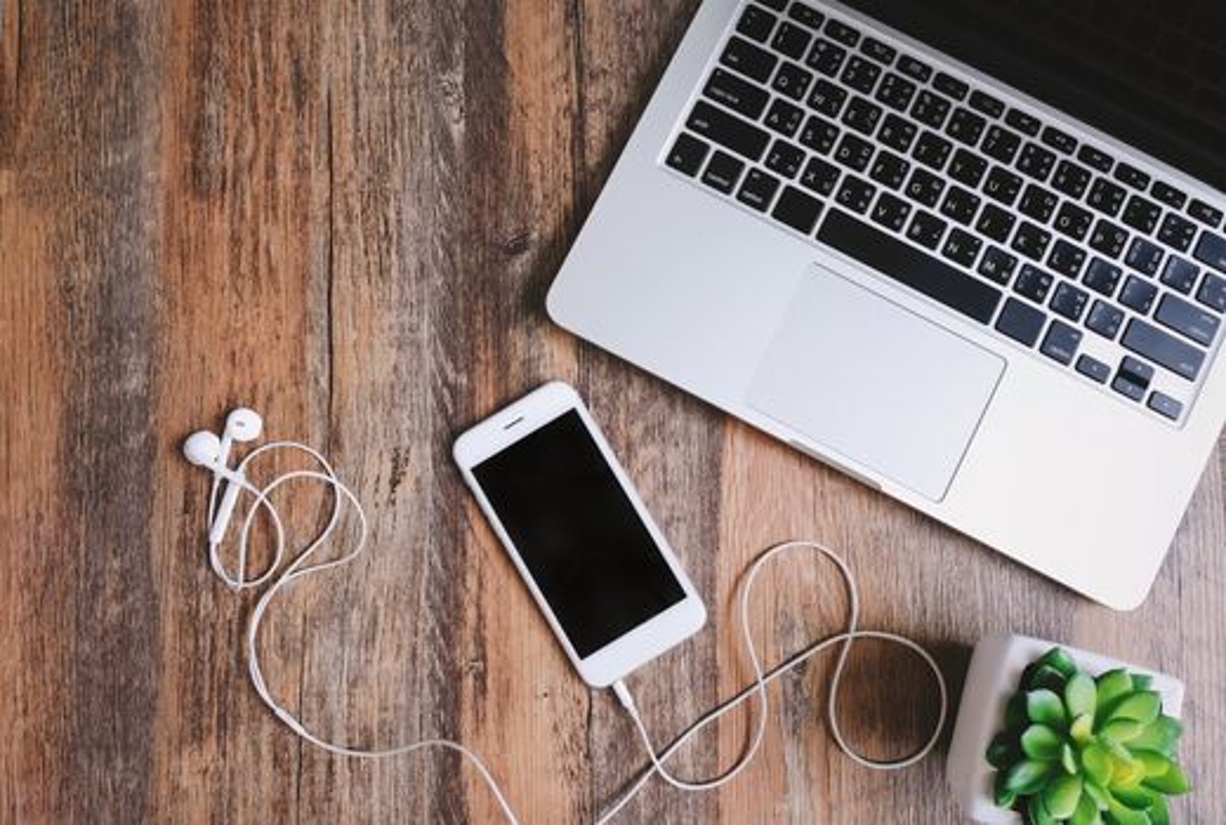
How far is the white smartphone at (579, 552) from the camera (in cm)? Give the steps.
Opposite edges: (504, 406), (654, 659)
True size across the view ≈ 20.0 cm
Size in pixels = sqrt((654 - 504)^2 + (659 - 406)^2) = 294 px
Focal length ≈ 1260 px
Distance = focal length * true size / size in pixels = 1260 * 20.0 / 294 = 85.7 cm
